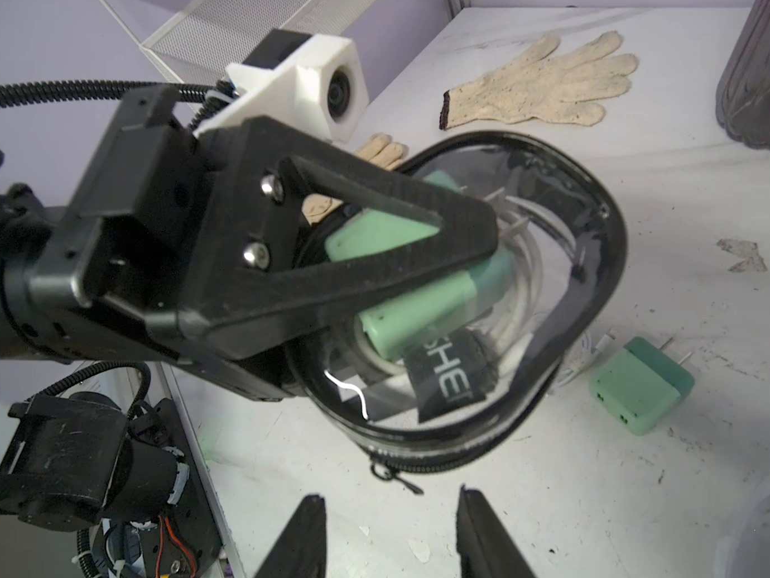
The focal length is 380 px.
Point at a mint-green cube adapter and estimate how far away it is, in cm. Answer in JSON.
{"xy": [641, 383], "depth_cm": 23.8}
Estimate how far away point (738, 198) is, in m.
0.298
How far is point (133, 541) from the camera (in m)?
0.368
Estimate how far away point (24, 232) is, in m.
0.123
